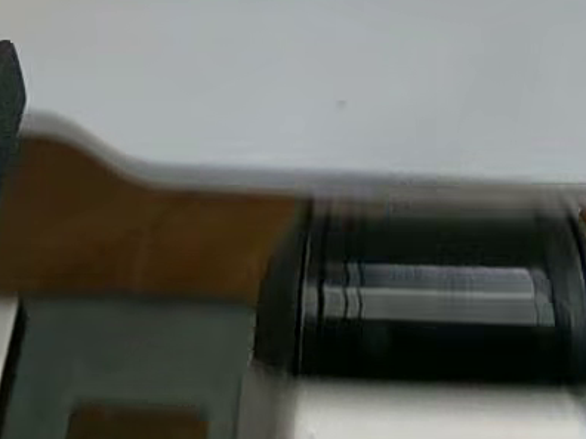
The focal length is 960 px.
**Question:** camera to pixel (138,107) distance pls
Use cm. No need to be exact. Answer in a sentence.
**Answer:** The camera sees pixel (138,107) at a depth of 45 cm.

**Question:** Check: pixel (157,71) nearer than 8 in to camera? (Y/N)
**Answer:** N

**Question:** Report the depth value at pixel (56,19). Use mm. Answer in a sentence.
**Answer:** Pixel (56,19) appears at a camera distance of 476 mm.

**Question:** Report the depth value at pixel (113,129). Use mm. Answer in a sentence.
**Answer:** The camera is separated from pixel (113,129) by 438 mm.

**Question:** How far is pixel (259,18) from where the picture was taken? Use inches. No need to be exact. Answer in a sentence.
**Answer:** Pixel (259,18) appears at a camera distance of 19 in.

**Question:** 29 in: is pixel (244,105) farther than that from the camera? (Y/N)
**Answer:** N

